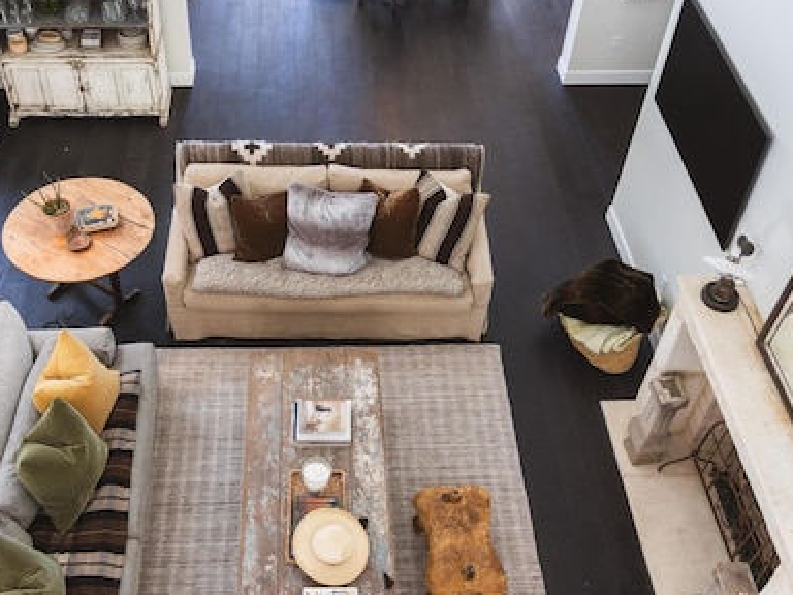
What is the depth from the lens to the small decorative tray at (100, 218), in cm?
548.4
